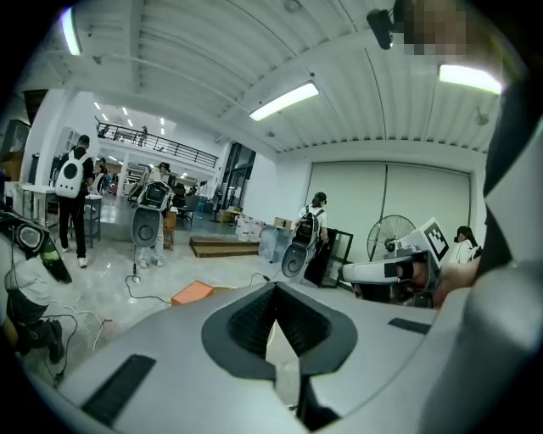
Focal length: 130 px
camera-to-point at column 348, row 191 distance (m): 2.51
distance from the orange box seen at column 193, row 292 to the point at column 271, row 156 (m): 3.79
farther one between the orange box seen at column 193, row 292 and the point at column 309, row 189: point at column 309, row 189
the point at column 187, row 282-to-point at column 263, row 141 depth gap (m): 1.83
